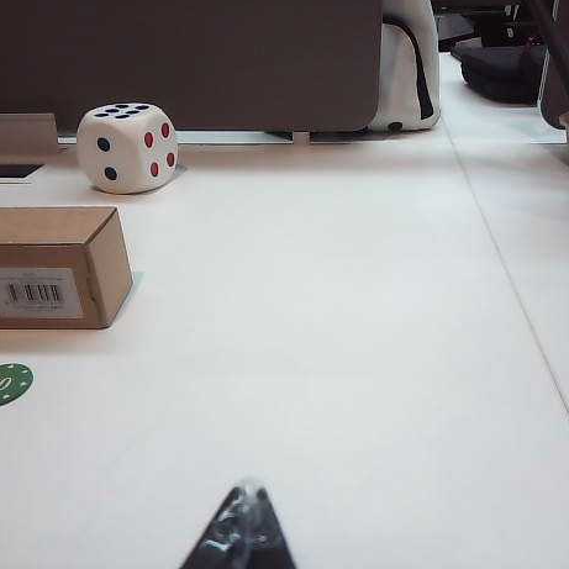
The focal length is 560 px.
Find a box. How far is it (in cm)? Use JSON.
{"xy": [31, 267], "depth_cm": 37.6}
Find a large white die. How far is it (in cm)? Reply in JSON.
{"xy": [127, 148], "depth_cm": 58.9}
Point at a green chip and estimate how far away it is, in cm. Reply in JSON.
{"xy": [1, 384], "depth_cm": 34.7}
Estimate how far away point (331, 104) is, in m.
0.72
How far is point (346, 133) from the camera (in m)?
0.80
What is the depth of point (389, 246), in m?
0.50
